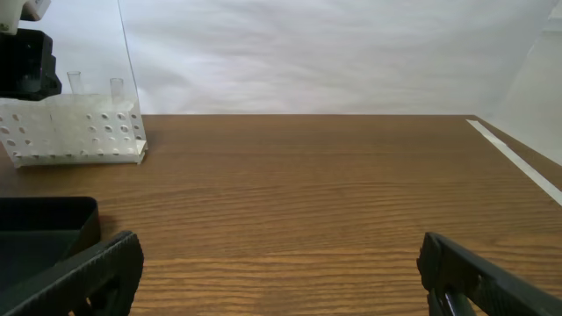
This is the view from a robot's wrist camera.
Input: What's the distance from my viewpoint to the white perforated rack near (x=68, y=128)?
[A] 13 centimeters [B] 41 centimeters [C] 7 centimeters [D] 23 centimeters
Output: [B] 41 centimeters
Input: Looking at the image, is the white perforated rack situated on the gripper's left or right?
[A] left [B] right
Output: [A] left
